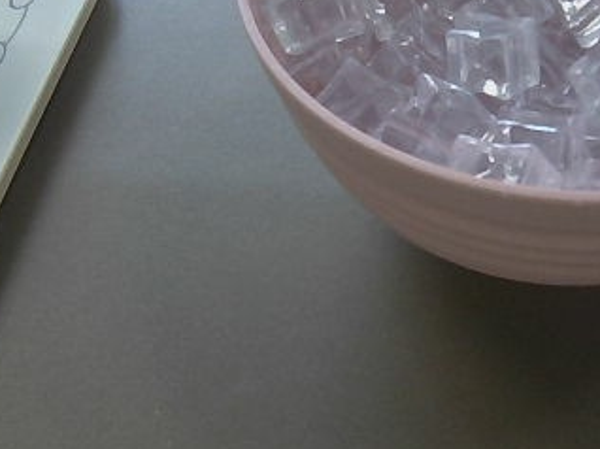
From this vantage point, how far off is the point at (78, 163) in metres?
0.369 m
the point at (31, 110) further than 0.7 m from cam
No
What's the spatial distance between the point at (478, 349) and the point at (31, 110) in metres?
0.214 m
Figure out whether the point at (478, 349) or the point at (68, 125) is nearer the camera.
The point at (478, 349)
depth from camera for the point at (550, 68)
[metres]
0.280 m
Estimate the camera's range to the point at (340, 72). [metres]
0.271 m
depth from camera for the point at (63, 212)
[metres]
0.354 m
